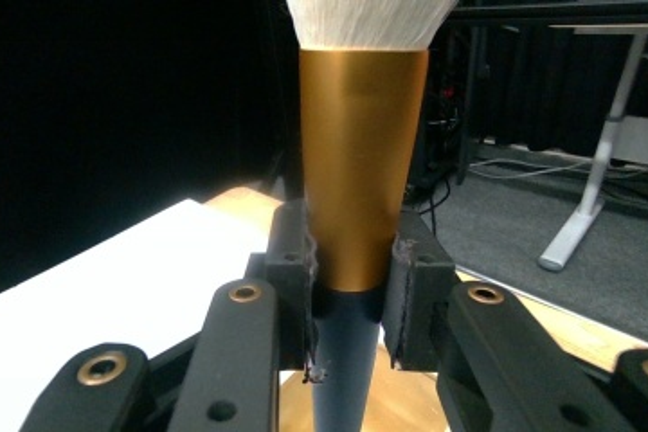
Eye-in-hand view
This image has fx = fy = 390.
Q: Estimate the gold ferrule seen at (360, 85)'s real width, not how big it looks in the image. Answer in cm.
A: Side to side, the width of the gold ferrule seen at (360, 85) is about 2.1cm.
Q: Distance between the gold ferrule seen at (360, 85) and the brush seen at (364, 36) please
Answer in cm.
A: distance from the gold ferrule seen at (360, 85) to the brush seen at (364, 36) is roughly 0.8cm
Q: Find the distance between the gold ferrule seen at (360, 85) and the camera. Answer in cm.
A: In this image, the depth of the gold ferrule seen at (360, 85) is roughly 6.6cm.
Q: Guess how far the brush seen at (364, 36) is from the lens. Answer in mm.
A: The depth of the brush seen at (364, 36) is 62mm.
